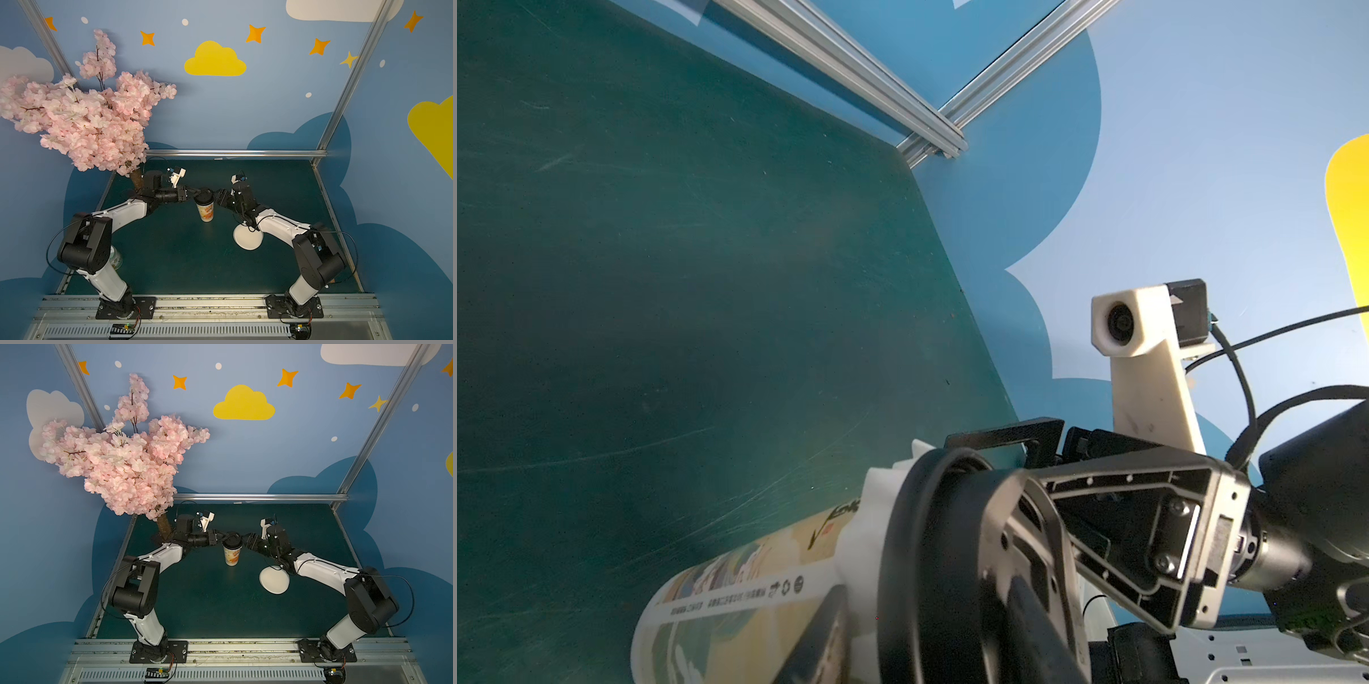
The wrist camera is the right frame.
The leak-proof paper at pixel [879, 492] has a depth from the camera of 102 millimetres.
Of the milk tea cup at pixel [742, 593] and the green table at pixel [624, 266], the camera is closer to the milk tea cup.
Of pixel [729, 532] and pixel [841, 214], nearest the camera position is pixel [729, 532].
